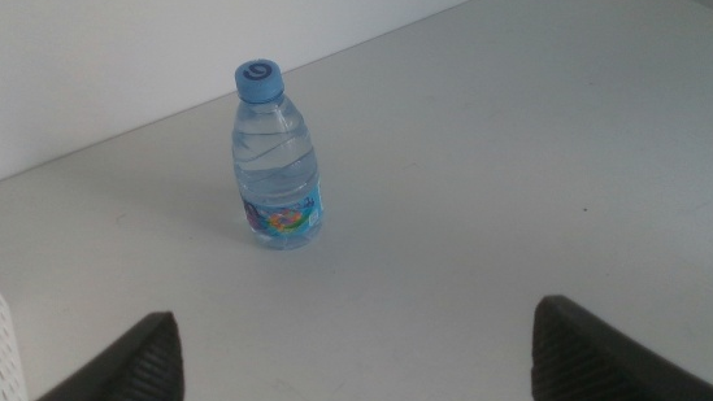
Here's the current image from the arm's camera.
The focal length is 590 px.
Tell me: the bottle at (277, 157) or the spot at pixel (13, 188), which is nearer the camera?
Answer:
The bottle at (277, 157).
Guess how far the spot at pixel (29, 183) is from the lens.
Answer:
57.2 centimetres.
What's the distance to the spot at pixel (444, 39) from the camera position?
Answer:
69.6 centimetres.
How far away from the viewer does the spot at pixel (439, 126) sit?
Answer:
59.0 centimetres.
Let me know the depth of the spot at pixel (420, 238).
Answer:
49.4 centimetres.
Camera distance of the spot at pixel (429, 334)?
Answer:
43.1 centimetres.
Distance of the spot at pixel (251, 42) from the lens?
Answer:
62.1 centimetres.
